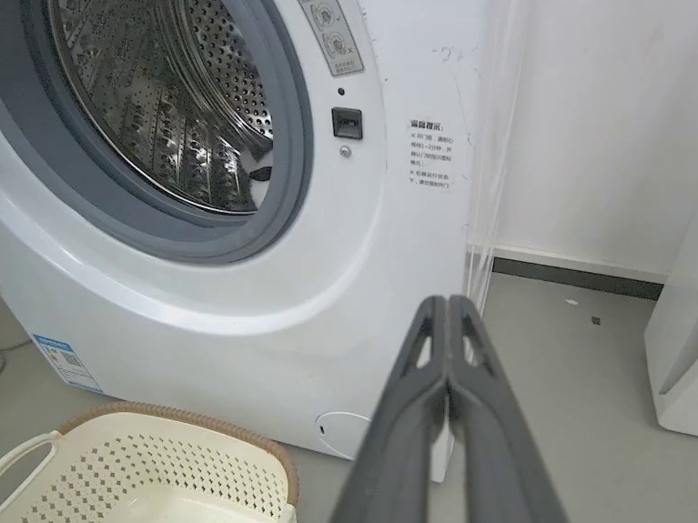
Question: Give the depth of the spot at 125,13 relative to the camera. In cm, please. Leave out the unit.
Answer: 62.9

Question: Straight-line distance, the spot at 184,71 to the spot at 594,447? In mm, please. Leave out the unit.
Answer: 834

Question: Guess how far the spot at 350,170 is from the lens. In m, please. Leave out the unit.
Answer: 0.365

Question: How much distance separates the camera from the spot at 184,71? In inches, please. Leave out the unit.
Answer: 29.1

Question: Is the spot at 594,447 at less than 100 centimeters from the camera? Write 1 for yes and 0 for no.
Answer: 1

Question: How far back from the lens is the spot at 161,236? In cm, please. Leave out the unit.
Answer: 51.1

